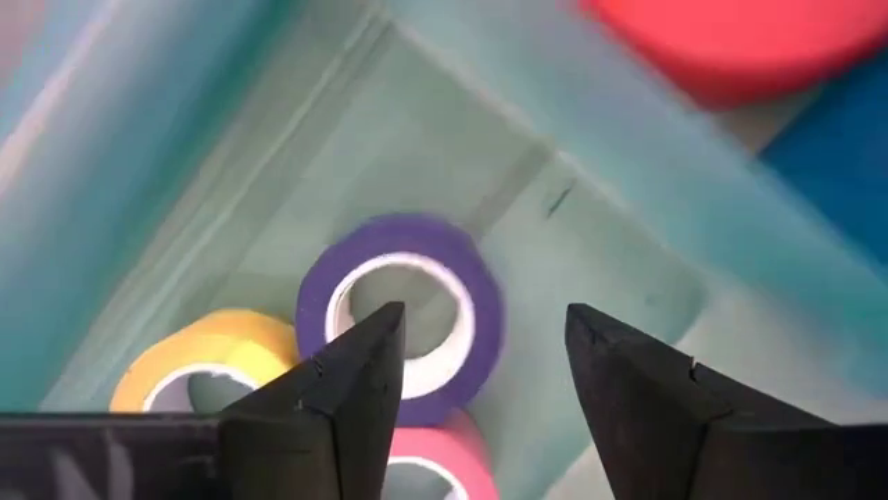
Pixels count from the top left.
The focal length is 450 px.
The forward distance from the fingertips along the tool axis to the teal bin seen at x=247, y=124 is 2.0 in.
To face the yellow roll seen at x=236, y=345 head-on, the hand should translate 2.8 in left and 0.6 in down.
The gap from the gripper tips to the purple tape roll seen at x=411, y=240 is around 1.4 in.
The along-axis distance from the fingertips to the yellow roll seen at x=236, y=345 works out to 0.7 in.
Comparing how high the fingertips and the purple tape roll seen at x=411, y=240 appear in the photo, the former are lower.
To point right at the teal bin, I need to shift 2.9 in left and 1.8 in up.
